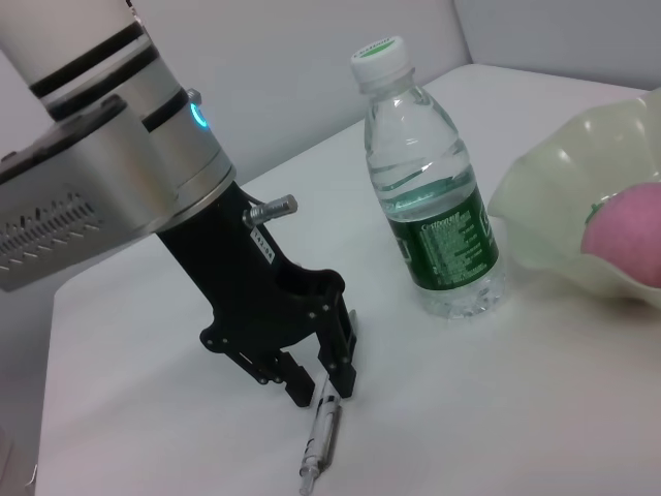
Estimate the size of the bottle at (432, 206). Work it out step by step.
Actual size: about 17.9 cm
Edge pixels: (377, 41), (469, 315)
Apparent size = sqrt((469 - 377)^2 + (315 - 41)^2) = 289 px
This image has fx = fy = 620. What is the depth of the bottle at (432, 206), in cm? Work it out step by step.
Distance from the camera = focal length * actual size / apparent size = 620 * 17.9 / 289 = 38.4 cm
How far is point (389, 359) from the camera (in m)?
0.404
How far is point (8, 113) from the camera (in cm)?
68.9
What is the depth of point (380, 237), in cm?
54.1
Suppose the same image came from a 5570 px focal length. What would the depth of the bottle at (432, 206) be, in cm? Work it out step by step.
Distance from the camera = focal length * actual size / apparent size = 5570 * 17.9 / 289 = 345.0 cm
